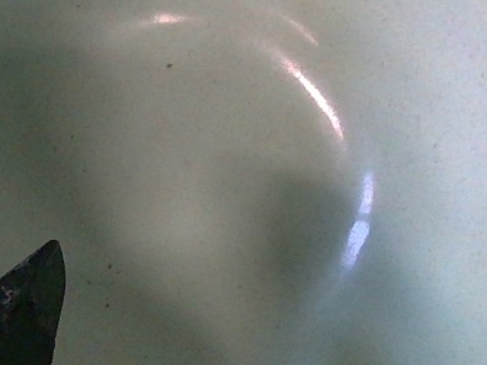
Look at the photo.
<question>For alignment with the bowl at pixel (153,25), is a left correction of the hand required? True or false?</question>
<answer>True.</answer>
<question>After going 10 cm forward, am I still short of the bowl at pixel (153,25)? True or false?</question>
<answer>False.</answer>
